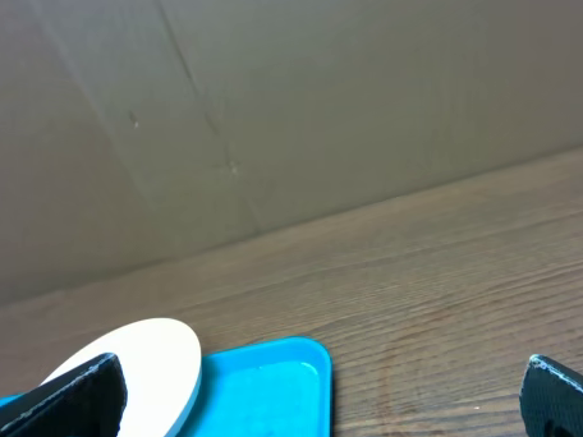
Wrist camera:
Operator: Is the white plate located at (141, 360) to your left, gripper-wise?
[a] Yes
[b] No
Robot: a
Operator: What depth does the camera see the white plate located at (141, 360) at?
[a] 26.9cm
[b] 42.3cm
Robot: b
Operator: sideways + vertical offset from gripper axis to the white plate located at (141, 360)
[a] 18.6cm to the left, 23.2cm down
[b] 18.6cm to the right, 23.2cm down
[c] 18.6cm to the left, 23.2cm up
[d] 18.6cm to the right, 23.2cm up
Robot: a
